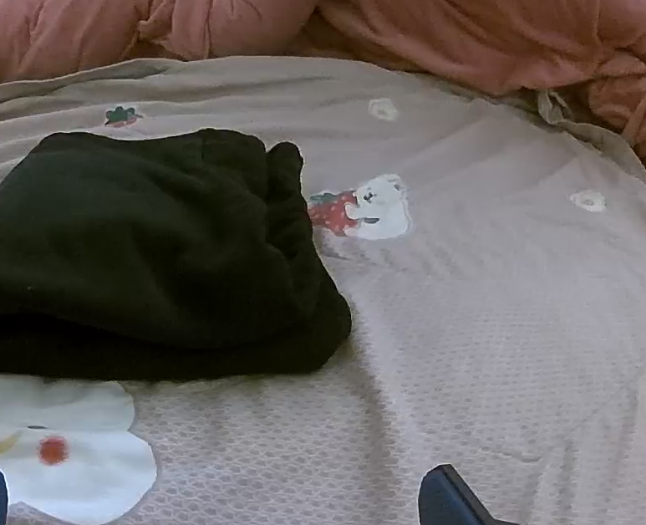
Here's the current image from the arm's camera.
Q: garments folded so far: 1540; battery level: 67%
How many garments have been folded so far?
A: So far, 1540 garments have been folded.
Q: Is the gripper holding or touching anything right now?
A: The gripper doesn't appear to be holding anything.
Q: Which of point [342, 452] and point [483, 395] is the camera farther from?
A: Point [483, 395].
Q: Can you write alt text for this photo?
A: A folded black garment lies on a pale patterned sheet, with rumpled pink bedding behind it.
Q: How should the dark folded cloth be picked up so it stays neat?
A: Support it from underneath, keeping the folds together.
